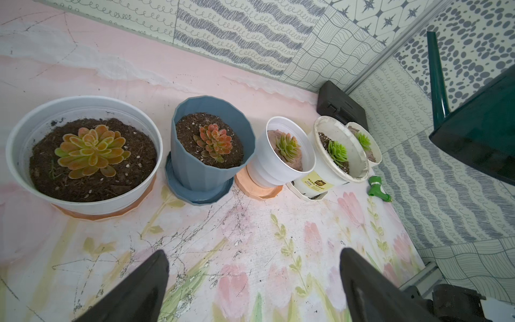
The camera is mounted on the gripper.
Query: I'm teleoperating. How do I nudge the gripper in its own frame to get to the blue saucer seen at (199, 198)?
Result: 104 millimetres left / 133 millimetres down / 210 millimetres forward.
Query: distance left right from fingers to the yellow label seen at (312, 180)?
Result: 138 millimetres right.
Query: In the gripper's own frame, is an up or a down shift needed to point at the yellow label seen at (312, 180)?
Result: Down.
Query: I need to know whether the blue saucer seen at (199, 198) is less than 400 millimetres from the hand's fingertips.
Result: Yes.
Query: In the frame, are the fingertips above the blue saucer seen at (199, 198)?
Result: No.
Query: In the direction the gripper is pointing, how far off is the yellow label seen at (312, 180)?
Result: 297 millimetres.
